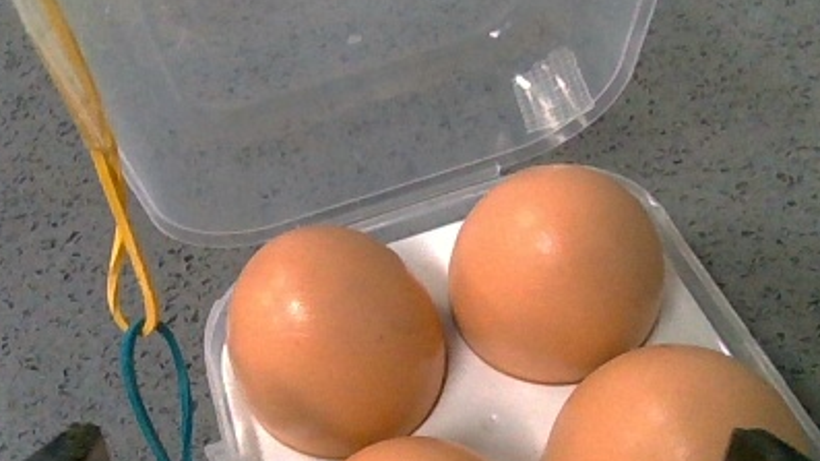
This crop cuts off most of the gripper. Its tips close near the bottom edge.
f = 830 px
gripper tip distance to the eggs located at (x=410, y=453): 2.5 cm
